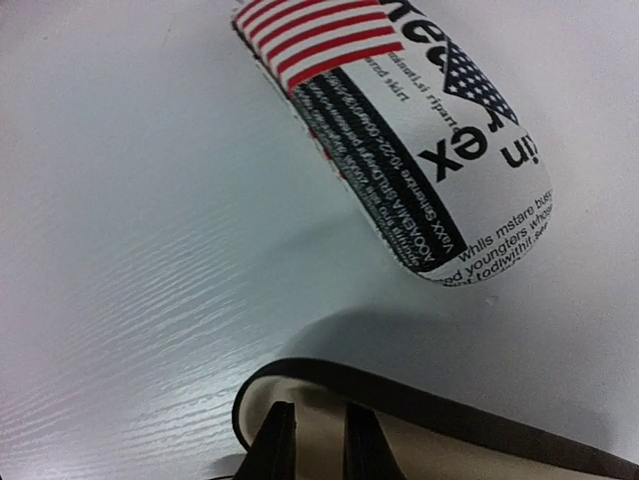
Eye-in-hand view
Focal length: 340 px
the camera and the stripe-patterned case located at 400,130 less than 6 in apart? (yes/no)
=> yes
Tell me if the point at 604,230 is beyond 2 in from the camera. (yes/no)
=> yes
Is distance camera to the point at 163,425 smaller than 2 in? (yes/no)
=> no
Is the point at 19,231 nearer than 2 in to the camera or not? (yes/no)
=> no
